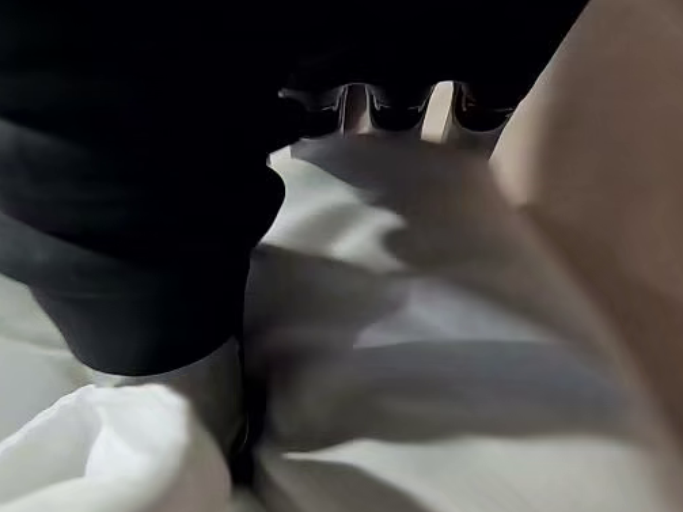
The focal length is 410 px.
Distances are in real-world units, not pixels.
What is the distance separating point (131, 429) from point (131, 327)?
1.8 centimetres

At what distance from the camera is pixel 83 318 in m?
0.069

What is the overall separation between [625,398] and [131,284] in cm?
13.8

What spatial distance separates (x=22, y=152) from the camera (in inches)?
2.15

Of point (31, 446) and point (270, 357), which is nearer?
point (31, 446)

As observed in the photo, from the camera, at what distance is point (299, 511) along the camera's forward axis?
85 millimetres

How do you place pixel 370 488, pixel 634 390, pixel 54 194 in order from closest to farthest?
pixel 54 194 < pixel 370 488 < pixel 634 390

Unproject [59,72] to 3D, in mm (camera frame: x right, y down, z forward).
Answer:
(-29, -18, 43)

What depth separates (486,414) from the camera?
10.7 centimetres

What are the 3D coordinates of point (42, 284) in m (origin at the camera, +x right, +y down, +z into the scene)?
(-0.050, 0.005, 0.068)

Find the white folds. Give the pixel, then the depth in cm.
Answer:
(69,499), 6.1 cm

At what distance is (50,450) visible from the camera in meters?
0.066

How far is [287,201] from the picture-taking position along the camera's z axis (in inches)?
4.82

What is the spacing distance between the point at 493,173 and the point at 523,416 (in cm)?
9.9

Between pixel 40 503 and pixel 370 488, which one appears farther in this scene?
pixel 370 488

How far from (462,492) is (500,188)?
0.118 m

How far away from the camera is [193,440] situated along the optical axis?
68mm

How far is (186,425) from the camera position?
0.226 ft
